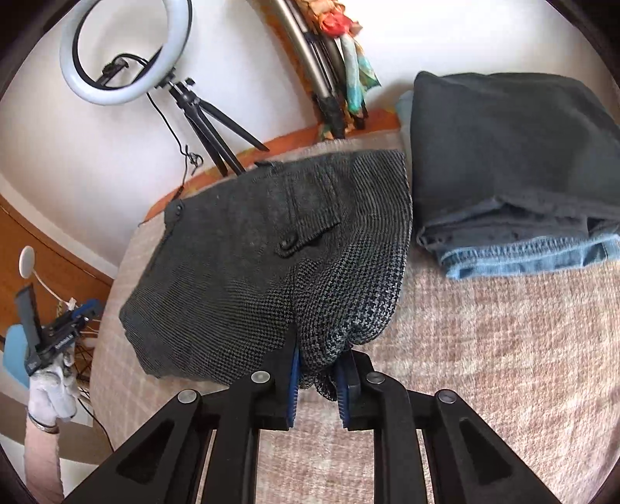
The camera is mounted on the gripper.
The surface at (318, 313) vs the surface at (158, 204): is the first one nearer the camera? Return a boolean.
True
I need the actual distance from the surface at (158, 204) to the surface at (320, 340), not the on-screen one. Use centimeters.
73.0
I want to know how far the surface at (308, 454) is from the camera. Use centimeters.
13.2
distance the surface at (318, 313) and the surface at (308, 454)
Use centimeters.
12.6
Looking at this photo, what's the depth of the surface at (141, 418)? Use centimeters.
21.3
